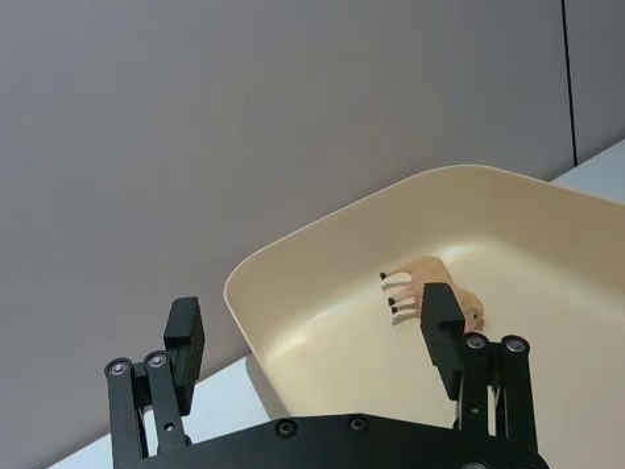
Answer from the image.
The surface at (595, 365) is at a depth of thirty-three centimetres.
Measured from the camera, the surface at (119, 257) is thirty-five centimetres away.
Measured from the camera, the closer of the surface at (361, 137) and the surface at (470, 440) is the surface at (470, 440).
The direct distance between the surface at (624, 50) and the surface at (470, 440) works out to fifty-eight centimetres.
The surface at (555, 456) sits twenty-eight centimetres from the camera.
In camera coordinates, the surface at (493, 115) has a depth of forty-nine centimetres.
